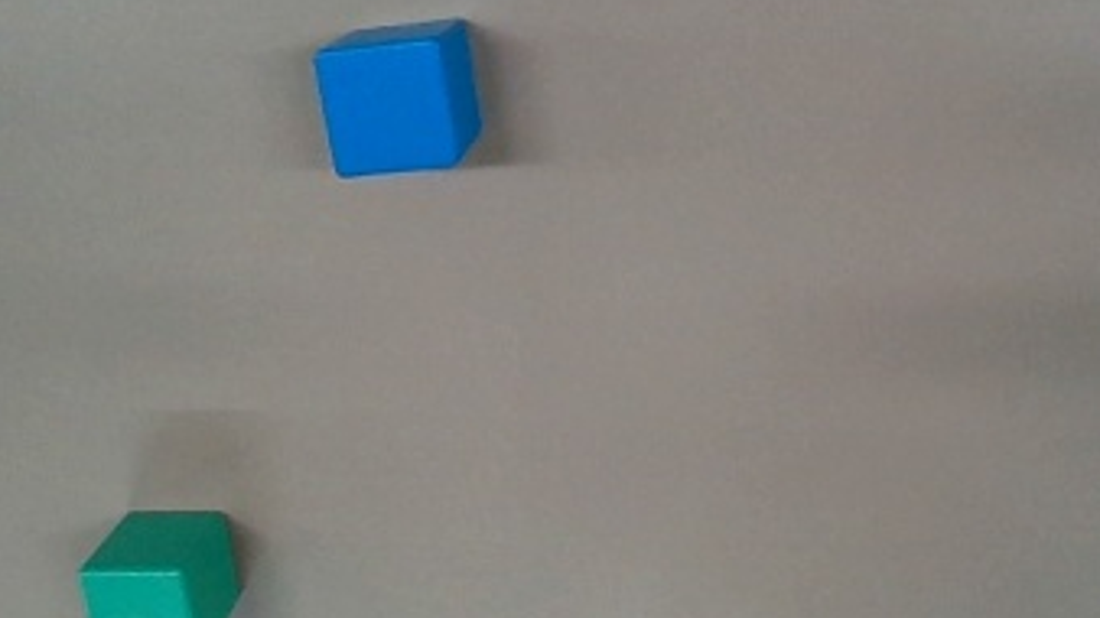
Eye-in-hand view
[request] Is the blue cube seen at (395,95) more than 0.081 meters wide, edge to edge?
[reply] no
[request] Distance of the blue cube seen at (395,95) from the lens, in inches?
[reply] 18.4
